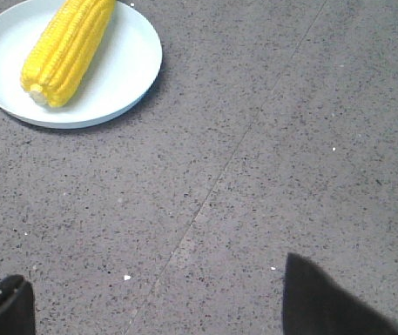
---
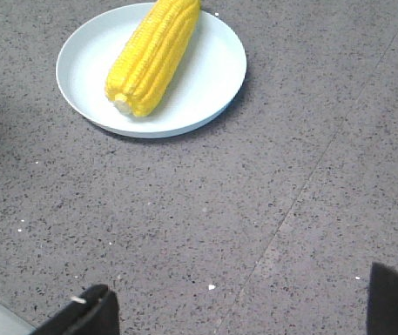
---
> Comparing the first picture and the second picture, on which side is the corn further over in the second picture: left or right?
right
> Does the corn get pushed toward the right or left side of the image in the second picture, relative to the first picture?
right
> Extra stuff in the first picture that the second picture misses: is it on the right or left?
right
